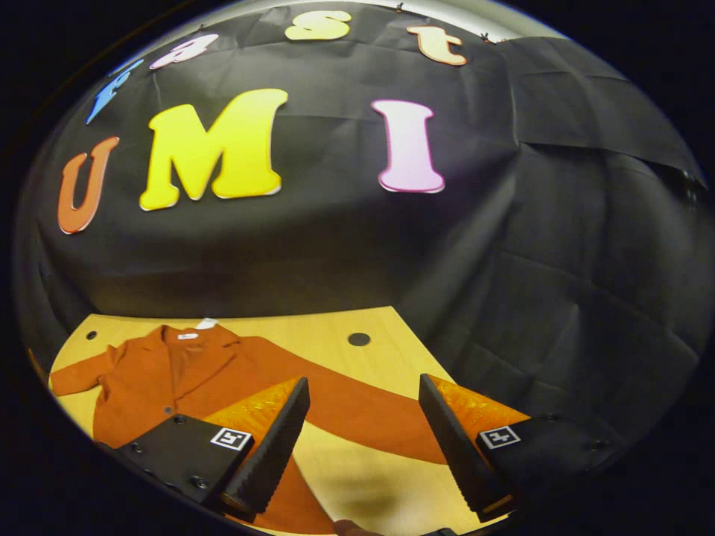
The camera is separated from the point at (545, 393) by 427 mm.
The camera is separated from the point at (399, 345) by 519 mm.
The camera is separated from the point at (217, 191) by 450 mm.
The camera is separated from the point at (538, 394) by 449 mm.
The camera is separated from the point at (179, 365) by 368 mm.
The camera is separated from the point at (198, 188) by 431 mm.
